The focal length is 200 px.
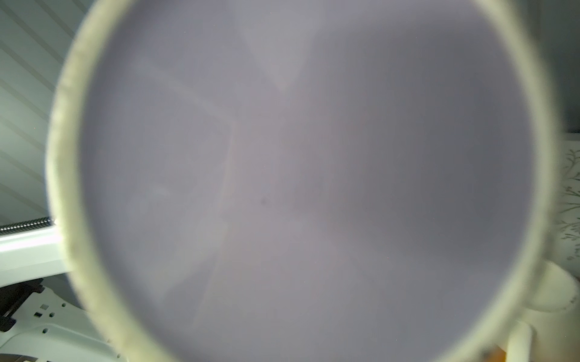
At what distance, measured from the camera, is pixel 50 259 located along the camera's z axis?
216 mm

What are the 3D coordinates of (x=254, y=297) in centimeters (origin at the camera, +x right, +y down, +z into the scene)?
(-1.3, 5.6, 10.1)

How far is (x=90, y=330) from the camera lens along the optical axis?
12.41 inches

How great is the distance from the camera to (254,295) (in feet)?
0.332

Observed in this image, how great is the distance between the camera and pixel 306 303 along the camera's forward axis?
11.2 centimetres

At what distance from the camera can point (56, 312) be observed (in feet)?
0.971

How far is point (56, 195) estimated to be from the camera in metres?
0.090

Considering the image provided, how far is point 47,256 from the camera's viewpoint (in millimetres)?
215

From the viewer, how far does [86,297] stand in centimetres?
9.8

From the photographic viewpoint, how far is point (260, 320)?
70 millimetres
